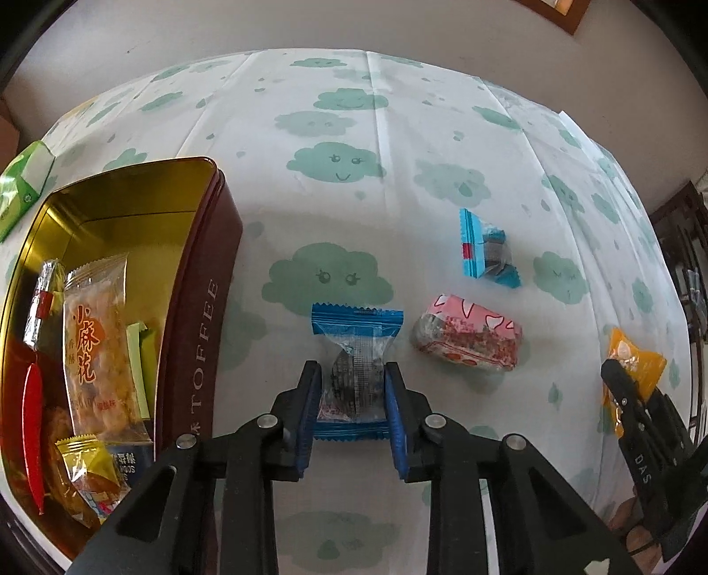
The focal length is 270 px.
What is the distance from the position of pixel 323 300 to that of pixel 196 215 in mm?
75

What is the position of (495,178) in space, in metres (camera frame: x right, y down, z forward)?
(0.121, -0.104, 0.192)

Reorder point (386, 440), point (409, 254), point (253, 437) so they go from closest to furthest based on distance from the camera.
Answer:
point (253, 437) → point (386, 440) → point (409, 254)

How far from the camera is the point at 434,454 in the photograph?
0.066 m

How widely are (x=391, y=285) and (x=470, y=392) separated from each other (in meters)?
0.073

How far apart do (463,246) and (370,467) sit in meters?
0.124

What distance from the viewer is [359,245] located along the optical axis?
15.4 centimetres

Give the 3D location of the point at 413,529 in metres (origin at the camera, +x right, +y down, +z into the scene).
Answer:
(0.032, 0.121, 0.104)

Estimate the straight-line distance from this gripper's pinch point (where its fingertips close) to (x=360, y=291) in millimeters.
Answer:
43

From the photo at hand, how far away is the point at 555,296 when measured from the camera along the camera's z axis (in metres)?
0.161

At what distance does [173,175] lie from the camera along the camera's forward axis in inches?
4.41

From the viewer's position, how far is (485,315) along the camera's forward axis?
11.4 cm

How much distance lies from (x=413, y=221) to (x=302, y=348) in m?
0.102

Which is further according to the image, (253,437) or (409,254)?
(409,254)

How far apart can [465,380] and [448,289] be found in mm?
52

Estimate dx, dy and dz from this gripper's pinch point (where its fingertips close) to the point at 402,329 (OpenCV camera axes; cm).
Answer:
(2.6, -2.0, 1.0)

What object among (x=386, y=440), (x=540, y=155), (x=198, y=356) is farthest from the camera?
(x=540, y=155)

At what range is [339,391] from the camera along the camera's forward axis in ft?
0.382

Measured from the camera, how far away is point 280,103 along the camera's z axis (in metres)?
0.199

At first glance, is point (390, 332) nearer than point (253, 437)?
No

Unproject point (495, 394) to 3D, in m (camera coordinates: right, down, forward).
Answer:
(0.081, 0.053, 0.133)

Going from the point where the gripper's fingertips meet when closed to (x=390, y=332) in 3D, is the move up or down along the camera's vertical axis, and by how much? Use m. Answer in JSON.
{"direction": "up", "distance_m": 0.021}

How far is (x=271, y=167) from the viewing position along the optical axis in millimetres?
169

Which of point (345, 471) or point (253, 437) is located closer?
point (253, 437)

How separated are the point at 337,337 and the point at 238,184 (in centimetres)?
12.6

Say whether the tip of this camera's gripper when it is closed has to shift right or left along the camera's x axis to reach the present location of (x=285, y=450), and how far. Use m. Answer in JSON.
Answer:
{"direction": "left", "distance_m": 0.019}

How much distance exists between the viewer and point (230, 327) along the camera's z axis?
13.1 centimetres
